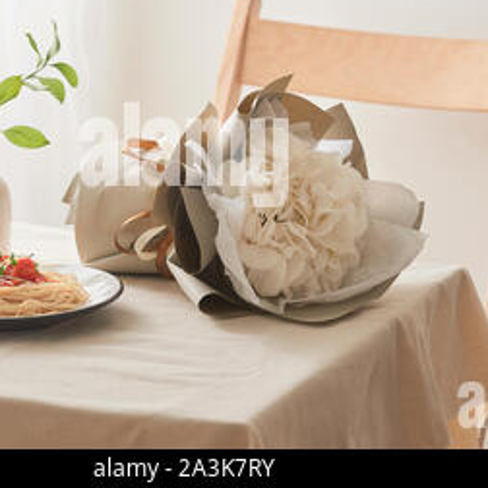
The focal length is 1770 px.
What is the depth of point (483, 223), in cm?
265.5
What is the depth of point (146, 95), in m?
2.977
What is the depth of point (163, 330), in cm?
167.9
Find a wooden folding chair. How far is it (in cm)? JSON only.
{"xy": [448, 91], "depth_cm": 235.3}
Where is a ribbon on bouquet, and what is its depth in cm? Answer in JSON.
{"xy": [142, 219], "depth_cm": 184.0}
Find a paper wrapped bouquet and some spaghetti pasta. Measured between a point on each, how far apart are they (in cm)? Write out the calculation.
Paper wrapped bouquet: at (275, 213), depth ≈ 171.9 cm
Spaghetti pasta: at (10, 297), depth ≈ 167.5 cm
Offset across the image ≈ 26.5 cm
Depth offset = 171.9 - 167.5 = 4.4 cm
Straight-line distance = √(offset across the image² + depth offset²) = √(26.5² + 4.4²) = 26.9 cm
